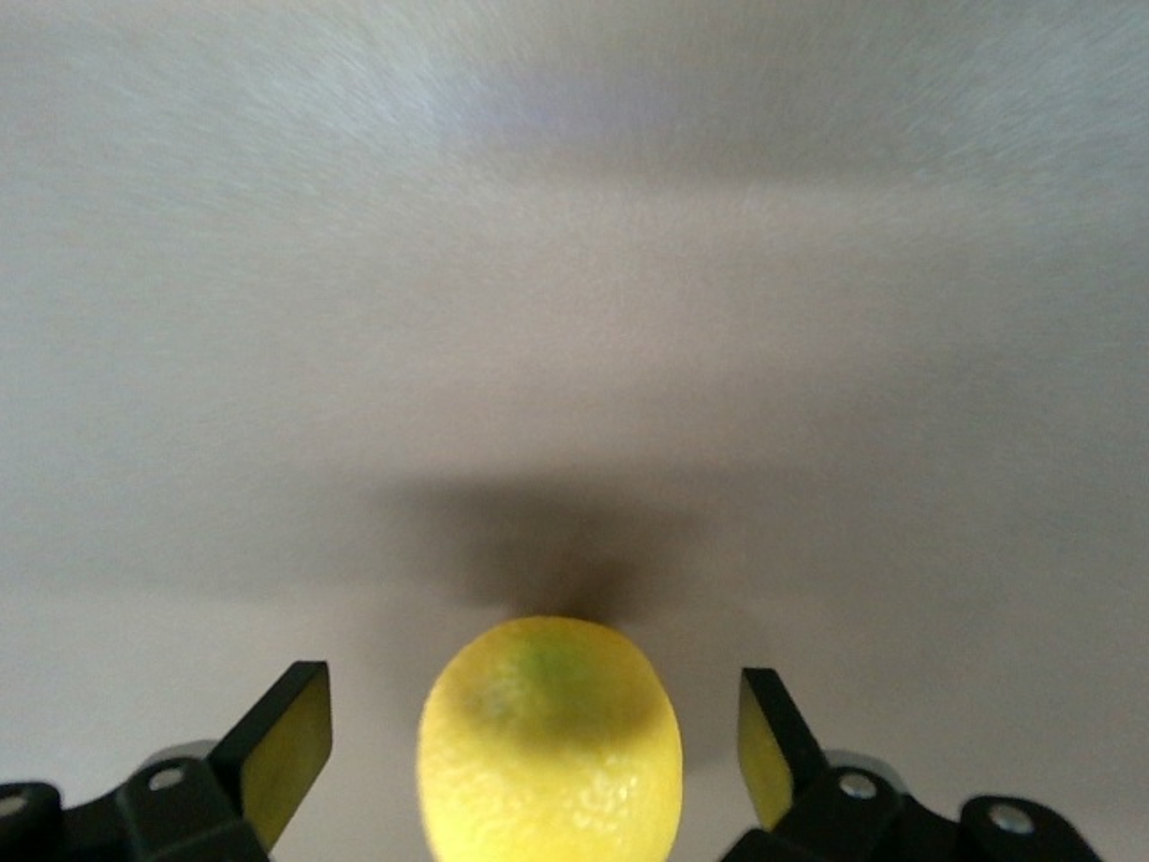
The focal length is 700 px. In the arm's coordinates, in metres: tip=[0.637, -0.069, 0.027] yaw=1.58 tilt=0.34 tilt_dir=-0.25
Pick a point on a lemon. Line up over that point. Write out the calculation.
Lemon: at (550, 742)
Going straight down, the gripper lands at: (536, 702)
Offset right in the image ~ 0.006 m
Offset up in the image ~ 0.013 m (as if seen from straight overhead; perspective puts the point's pixel below the landing spot)
Image right, in the arm's axes = (cos(yaw), sin(yaw)) = (cos(1.58), sin(1.58)) = (-0.009, 1.000)
Image up, in the arm's axes = (-sin(yaw), cos(yaw)) = (-1.000, -0.009)
Move = offset right * image right + offset up * image up = 0.006 * (-0.009, 1.000) + 0.013 * (-1.000, -0.009) = (-0.013, 0.006) m
Goal = tip + move = (0.637, -0.069) + (-0.013, 0.006) = (0.624, -0.063) m
Length of the move = sqrt((-0.013)**2 + 0.006**2) = 0.014 m
Already lined up (within 0.02 m)? 0.014 < 0.02, so yes
